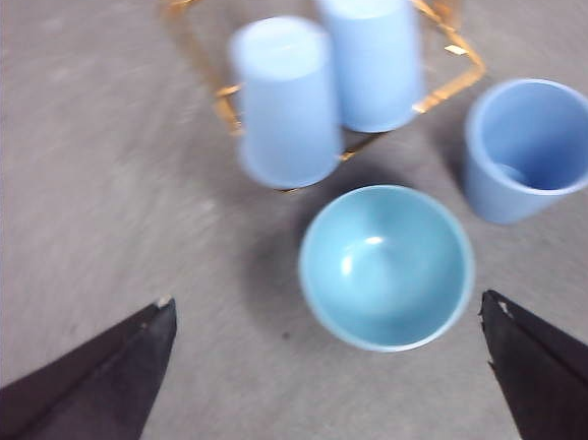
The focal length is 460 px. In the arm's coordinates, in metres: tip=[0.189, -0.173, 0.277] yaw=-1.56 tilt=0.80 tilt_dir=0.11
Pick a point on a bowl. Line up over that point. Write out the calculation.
Bowl: at (387, 261)
Going straight down, the gripper lands at: (367, 377)
Offset right in the picture ≈ 0.020 m
Offset up in the picture ≈ 0.086 m
Picture right, in the arm's axes = (cos(yaw), sin(yaw)) = (cos(-1.56), sin(-1.56)) = (0.011, -1.000)
Picture up, in the arm's axes = (-sin(yaw), cos(yaw)) = (1.000, 0.011)
Move = offset right · picture right + offset up · picture up = 0.020 · (0.011, -1.000) + 0.086 · (1.000, 0.011) = (0.086, -0.019) m
Target = tip + move = (0.189, -0.173) + (0.086, -0.019) = (0.275, -0.192) m
Length of the move = √(0.086² + (-0.019)²) = 0.088 m
Lined up before the move (within 0.02 m)? 0.088 ≥ 0.02, so no
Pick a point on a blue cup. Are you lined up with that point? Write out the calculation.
Blue cup: at (538, 139)
Going straight down, the gripper lands at: (367, 377)
Offset right in the picture ≈ 0.139 m
Offset up in the picture ≈ 0.164 m
Picture right, in the arm's axes = (cos(yaw), sin(yaw)) = (cos(-1.56), sin(-1.56)) = (0.011, -1.000)
Picture up, in the arm's axes = (-sin(yaw), cos(yaw)) = (1.000, 0.011)
Move = offset right · picture right + offset up · picture up = 0.139 · (0.011, -1.000) + 0.164 · (1.000, 0.011) = (0.166, -0.137) m
Target = tip + move = (0.189, -0.173) + (0.166, -0.137) = (0.355, -0.310) m
Length of the move = √(0.166² + (-0.137)²) = 0.215 m
Lined up (within 0.02 m)? 0.215 ≥ 0.02, so no
